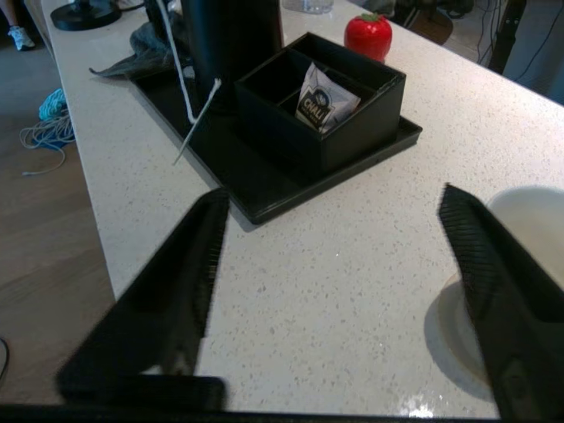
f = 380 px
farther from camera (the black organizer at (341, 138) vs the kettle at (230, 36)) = the kettle
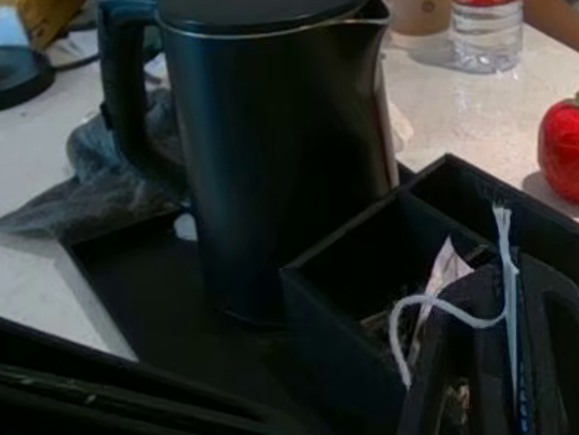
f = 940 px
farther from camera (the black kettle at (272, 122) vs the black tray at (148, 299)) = the black tray
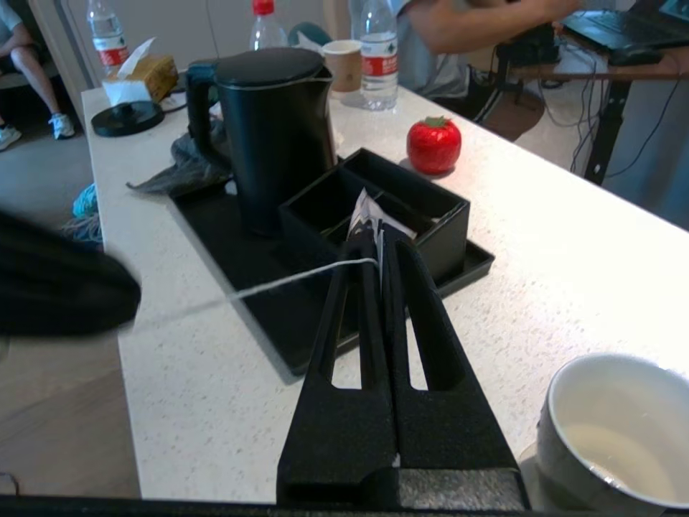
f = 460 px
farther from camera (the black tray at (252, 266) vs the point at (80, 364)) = the point at (80, 364)
